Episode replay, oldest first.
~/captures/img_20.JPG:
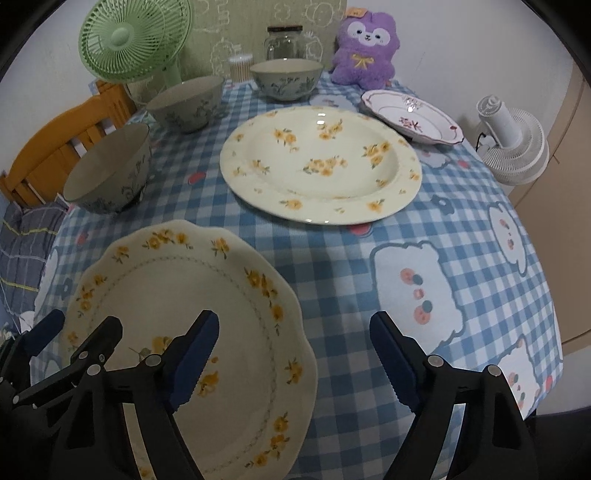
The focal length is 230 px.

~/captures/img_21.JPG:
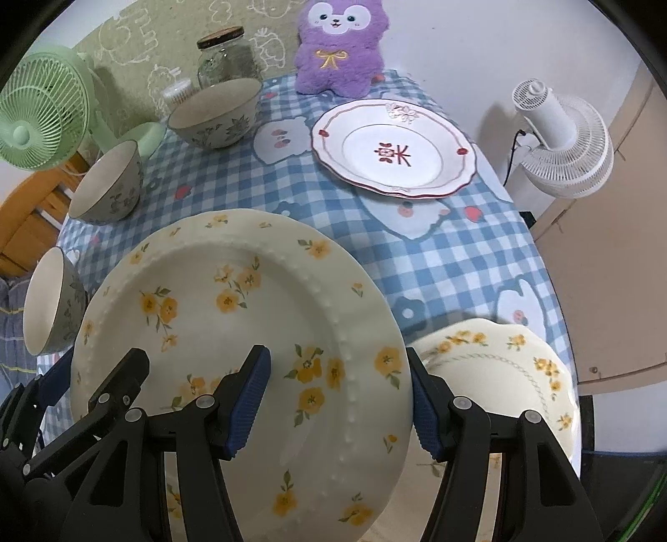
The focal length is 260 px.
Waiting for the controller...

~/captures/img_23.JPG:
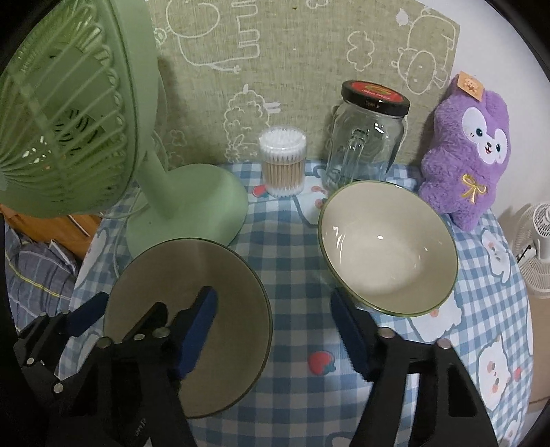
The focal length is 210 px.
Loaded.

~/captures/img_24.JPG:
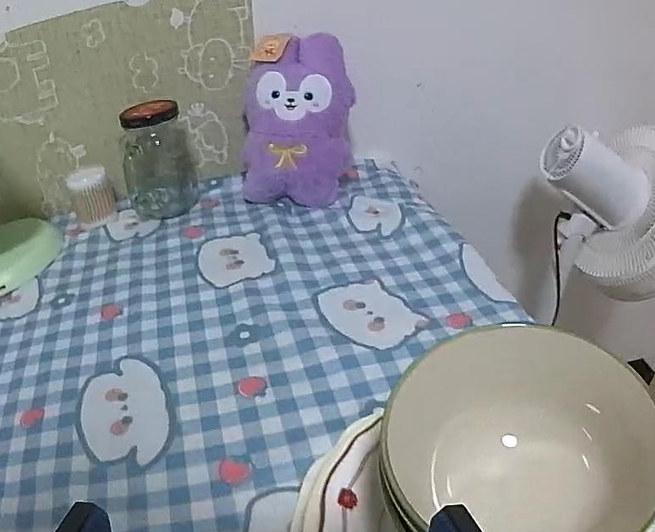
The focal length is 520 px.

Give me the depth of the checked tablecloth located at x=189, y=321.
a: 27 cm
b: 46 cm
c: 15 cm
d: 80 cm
b
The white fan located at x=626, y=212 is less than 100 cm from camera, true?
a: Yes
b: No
a
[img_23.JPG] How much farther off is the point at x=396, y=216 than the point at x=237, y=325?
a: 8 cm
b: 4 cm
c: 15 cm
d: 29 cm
b
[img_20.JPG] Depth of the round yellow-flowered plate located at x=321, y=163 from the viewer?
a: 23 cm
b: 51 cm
a
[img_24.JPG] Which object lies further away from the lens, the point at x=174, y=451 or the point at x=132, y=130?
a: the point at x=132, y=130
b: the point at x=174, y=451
a
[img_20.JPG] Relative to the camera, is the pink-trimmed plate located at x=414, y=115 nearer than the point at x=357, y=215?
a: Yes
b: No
b
